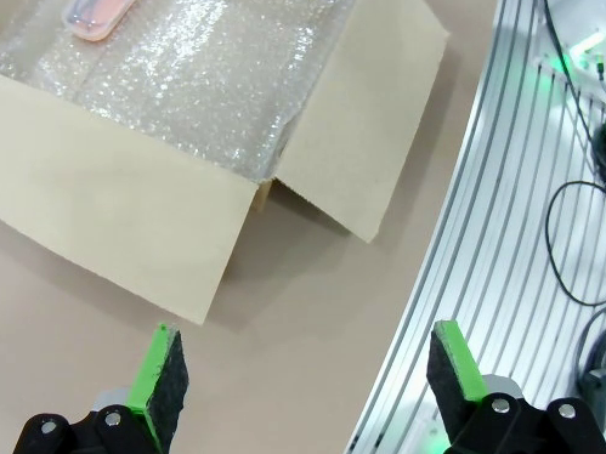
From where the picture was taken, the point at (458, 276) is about 57.0 cm away.
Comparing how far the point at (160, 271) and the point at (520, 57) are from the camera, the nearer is the point at (160, 271).
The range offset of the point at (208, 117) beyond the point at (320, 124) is 8.7 cm.
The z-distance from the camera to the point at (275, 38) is 42.2 cm.
